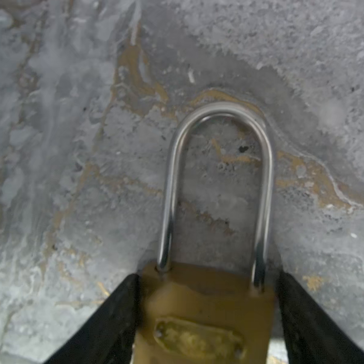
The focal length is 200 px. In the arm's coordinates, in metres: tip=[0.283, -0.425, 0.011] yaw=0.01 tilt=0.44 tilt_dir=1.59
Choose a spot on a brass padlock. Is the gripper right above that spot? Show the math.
Brass padlock: pixel (201, 314)
Spot straight below the gripper: (209, 288)
Error right in the picture ≈ -0.003 m
Error up in the picture ≈ -0.003 m
Picture right, in the arm's axes = (cos(yaw), sin(yaw)) = (cos(0.01), sin(0.01)) = (1.000, 0.010)
Picture up, in the arm's axes = (-sin(yaw), cos(yaw)) = (-0.010, 1.000)
Move = error right × picture right + error up × picture up = -0.003 × (1.000, 0.010) + (-0.003) × (-0.010, 1.000) = (-0.003, -0.003) m
New position = tip + move = (0.283, -0.425) + (-0.003, -0.003) = (0.280, -0.428) m
Distance to move = √((-0.003)² + (-0.003)²) = 0.004 m
Lined up (within 0.02 m)? 0.004 < 0.02, so yes
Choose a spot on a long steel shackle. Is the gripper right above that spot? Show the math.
Long steel shackle: pixel (220, 110)
Spot straight below the gripper: (209, 288)
Error right in the picture ≈ 0.006 m
Error up in the picture ≈ 0.077 m
Picture right, in the arm's axes = (cos(yaw), sin(yaw)) = (cos(0.01), sin(0.01)) = (1.000, 0.010)
Picture up, in the arm's axes = (-sin(yaw), cos(yaw)) = (-0.010, 1.000)
Move = error right × picture right + error up × picture up = 0.006 × (1.000, 0.010) + 0.077 × (-0.010, 1.000) = (0.005, 0.077) m
New position = tip + move = (0.283, -0.425) + (0.005, 0.077) = (0.288, -0.348) m
Distance to move = √(0.005² + 0.077²) = 0.077 m
Lined up (within 0.02 m)? 0.077 ≥ 0.02, so no
